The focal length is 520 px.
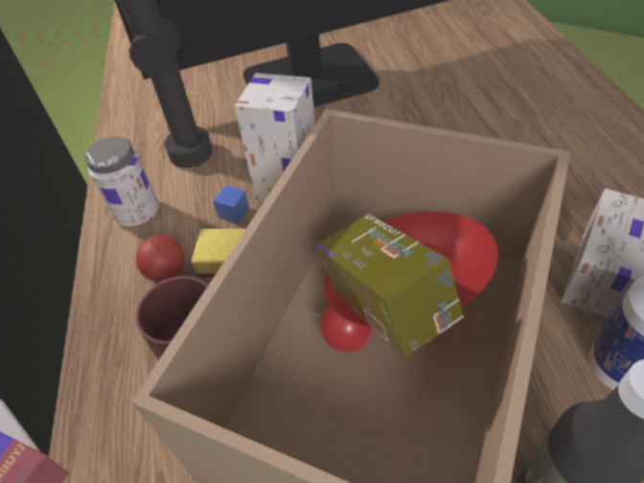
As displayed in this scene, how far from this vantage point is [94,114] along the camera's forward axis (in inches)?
94.05

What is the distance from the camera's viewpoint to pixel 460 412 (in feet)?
1.734

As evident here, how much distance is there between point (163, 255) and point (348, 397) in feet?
0.913

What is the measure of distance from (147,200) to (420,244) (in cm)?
42.1

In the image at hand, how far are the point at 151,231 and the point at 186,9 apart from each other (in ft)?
1.131

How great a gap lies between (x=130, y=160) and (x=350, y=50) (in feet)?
1.673

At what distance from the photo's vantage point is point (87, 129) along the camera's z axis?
231.2cm

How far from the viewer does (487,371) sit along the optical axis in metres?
0.556

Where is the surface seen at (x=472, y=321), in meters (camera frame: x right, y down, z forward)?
(0.170, 0.091, 0.596)

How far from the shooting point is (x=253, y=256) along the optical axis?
0.493 m

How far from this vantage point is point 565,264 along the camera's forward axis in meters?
0.643

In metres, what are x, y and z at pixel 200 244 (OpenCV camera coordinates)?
(-0.156, 0.004, 0.660)

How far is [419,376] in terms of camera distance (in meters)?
0.557

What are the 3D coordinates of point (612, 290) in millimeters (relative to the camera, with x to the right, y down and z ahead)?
(303, 52, 558)

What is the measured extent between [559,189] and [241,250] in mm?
297

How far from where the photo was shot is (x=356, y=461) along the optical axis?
503 millimetres

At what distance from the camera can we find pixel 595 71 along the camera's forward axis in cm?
90.1

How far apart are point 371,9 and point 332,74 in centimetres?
12.5
